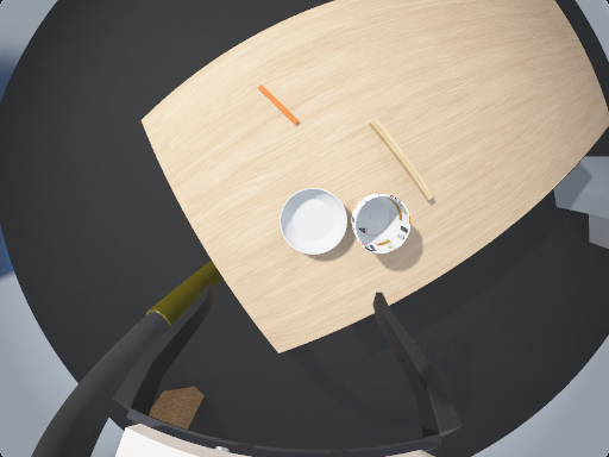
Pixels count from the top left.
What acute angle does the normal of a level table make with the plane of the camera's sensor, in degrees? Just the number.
78
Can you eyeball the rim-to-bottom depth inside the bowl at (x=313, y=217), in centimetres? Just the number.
2
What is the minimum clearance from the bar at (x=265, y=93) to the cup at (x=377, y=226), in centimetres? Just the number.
18
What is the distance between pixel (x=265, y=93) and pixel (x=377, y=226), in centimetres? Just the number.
33
